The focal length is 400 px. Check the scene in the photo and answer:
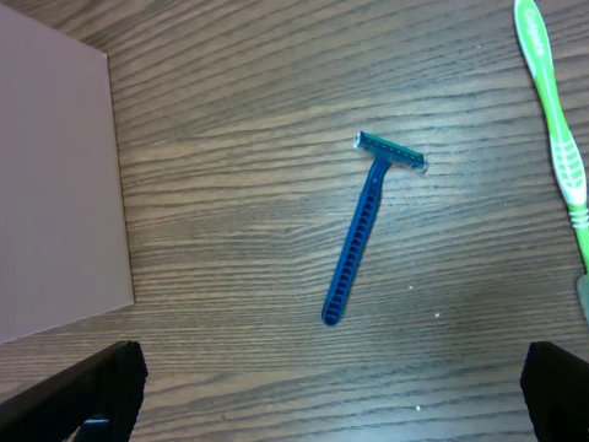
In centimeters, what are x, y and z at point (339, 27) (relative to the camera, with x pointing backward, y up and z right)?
(-24.5, 12.1, 2.8)

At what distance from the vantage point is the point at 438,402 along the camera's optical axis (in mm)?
226

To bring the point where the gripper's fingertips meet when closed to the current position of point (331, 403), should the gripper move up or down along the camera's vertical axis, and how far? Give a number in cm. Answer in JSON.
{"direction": "down", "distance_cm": 8.0}

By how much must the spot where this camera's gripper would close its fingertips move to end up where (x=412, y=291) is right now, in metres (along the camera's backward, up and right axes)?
(-0.136, -0.007, 0.062)

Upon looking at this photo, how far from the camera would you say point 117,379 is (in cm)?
8.8

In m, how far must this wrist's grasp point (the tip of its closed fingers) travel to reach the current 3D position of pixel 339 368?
0.164

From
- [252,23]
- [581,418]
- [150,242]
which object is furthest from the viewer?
[150,242]

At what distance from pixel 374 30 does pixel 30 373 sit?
366 millimetres

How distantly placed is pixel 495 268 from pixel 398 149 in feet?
0.284

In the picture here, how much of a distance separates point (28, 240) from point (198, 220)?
95mm

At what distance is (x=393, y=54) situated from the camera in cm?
23.4

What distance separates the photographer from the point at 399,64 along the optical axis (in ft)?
0.764

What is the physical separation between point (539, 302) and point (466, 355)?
0.163 feet

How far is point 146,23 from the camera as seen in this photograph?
295 mm

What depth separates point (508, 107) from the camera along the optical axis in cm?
21.2

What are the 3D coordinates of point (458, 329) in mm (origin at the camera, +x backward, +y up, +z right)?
(-222, -63, 95)

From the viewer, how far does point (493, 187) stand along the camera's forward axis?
21.5cm

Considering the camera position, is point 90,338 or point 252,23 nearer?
point 252,23

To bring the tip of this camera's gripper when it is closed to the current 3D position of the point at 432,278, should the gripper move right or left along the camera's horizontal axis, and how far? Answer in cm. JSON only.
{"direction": "right", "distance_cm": 7.3}

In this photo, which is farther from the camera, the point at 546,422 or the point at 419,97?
the point at 419,97

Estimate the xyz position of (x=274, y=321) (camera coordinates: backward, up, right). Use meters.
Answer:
(-0.262, -0.065, -0.012)

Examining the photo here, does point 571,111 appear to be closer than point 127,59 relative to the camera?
Yes

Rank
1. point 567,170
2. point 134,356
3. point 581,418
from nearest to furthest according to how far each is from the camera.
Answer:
point 581,418 < point 134,356 < point 567,170

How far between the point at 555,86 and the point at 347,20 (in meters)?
0.126

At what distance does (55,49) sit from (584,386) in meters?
0.316

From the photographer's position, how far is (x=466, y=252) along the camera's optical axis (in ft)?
0.721

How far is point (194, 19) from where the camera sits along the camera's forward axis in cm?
28.1
